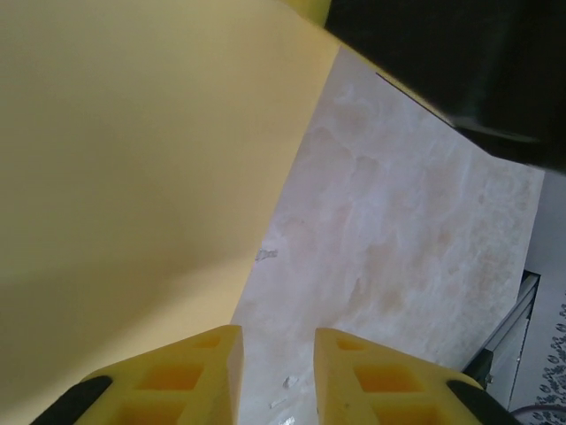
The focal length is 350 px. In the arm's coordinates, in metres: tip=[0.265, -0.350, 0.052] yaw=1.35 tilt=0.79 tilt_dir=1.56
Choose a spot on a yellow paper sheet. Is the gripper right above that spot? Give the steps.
Yellow paper sheet: pixel (154, 117)
Going straight down, the gripper lands at: (205, 293)
Error right in the picture ~ -0.012 m
Error up in the picture ~ 0.058 m
Picture right, in the arm's axes = (cos(yaw), sin(yaw)) = (cos(1.35), sin(1.35)) = (0.219, 0.976)
Picture up, in the arm's axes = (-sin(yaw), cos(yaw)) = (-0.976, 0.219)
Move = error right * picture right + error up * picture up = -0.012 * (0.219, 0.976) + 0.058 * (-0.976, 0.219) = (-0.059, 0.001) m
Target = tip + move = (0.265, -0.350) + (-0.059, 0.001) = (0.206, -0.349) m
Distance to move = sqrt((-0.059)**2 + 0.001**2) = 0.059 m
Lined up (within 0.02 m)? 0.059 >= 0.02, so no
